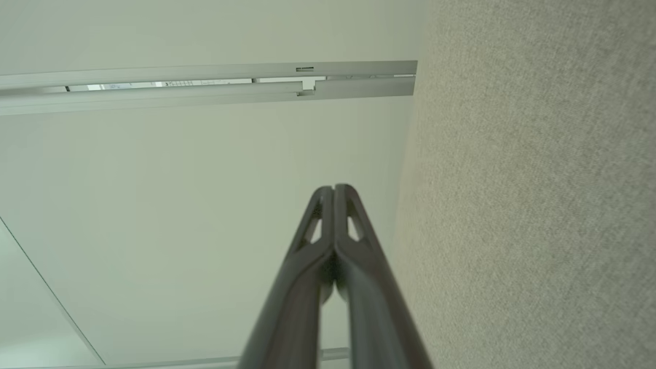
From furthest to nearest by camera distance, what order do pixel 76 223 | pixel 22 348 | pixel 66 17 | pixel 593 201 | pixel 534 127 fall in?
pixel 22 348 > pixel 76 223 > pixel 66 17 > pixel 534 127 > pixel 593 201

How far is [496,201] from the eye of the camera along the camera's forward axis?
9.23 inches

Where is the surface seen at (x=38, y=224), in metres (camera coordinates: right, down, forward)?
(-0.613, 0.086, 0.738)

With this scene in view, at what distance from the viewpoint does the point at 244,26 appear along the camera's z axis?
0.576 m

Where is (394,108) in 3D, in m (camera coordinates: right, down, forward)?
(0.126, -0.145, 0.681)

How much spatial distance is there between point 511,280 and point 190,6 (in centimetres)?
57.4

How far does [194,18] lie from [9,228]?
2.024ft

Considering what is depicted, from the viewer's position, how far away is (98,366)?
3.363 ft

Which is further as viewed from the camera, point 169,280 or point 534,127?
point 169,280

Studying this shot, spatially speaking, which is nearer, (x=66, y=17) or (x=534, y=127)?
(x=534, y=127)

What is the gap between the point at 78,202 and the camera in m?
0.739

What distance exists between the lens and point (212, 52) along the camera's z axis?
23.28 inches

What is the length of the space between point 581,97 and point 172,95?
1.992 feet

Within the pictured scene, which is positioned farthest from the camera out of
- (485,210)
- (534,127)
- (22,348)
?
(22,348)

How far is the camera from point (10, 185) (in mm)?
691

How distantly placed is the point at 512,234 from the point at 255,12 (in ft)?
1.697

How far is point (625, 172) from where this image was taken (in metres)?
0.140

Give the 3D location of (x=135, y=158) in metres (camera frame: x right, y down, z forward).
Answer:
(-0.373, -0.050, 0.683)

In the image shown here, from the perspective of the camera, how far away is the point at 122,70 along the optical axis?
1.988 feet

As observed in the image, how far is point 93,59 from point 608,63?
70.1cm

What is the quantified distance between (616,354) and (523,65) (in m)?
0.146

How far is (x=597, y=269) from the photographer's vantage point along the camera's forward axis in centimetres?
15.7
